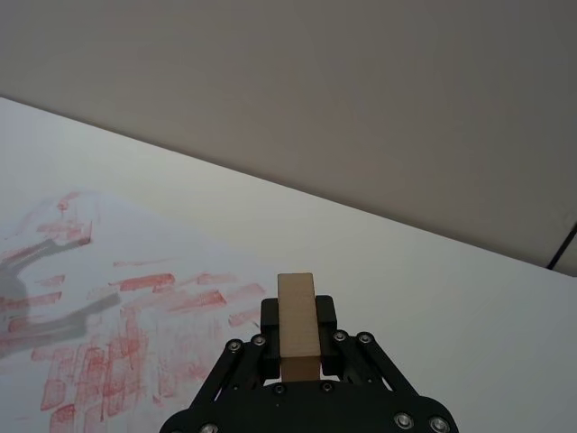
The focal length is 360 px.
Input: Estimate the distance between the camera and the spot at pixel (568, 296). [centimetres] Digits only.
Output: 30.3
Input: Estimate the distance between the camera and the spot at pixel (575, 281). [centimetres] Digits only.
Output: 31.4
Input: Estimate the distance between the camera and the spot at pixel (298, 350). [centimetres] Digits only.
Output: 14.6
Input: Estimate the distance between the camera and the spot at pixel (164, 156). [centimetres] Digits only.
Output: 46.5
